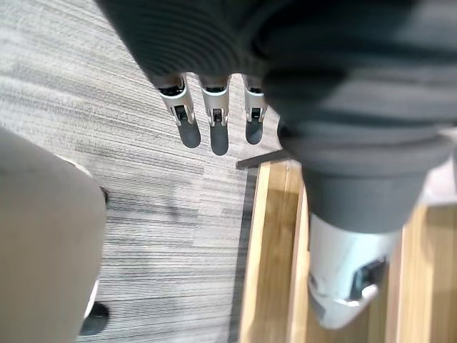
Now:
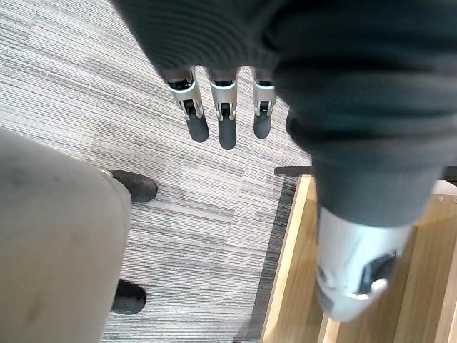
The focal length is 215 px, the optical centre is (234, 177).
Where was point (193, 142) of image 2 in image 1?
[146, 144]
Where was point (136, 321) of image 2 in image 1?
[102, 341]
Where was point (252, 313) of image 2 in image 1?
[230, 314]
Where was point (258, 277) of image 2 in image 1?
[232, 276]
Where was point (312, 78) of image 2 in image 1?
on the gripper
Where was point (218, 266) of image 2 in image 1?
[186, 271]
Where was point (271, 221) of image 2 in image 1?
[239, 217]
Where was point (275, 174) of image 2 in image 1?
[237, 168]
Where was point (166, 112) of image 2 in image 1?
[107, 115]
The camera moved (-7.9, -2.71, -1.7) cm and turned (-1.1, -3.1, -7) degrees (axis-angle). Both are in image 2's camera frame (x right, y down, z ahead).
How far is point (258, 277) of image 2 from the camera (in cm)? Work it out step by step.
Same point in image 1: (232, 276)
Lens distortion: small
Corrected for the turn = (232, 276) rotated by (1.1, 3.1, 7) degrees = (232, 271)
Disparity in x = 232 - 258 = -26 px
Pixels from centre = 232 - 234 = -2 px
Depth = (focal length · move right - pixels from centre · move ahead) / disparity = (215 · (-7.9) - (-2) · (-1.7)) / (-26) = (-1698.5 - 3.4) / (-26) = -1701.9 / (-26) = 65.5 cm
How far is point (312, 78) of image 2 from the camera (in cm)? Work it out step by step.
Same point in image 1: it moves with the camera, so can't triangulate
Depth ≈ 5.2 cm
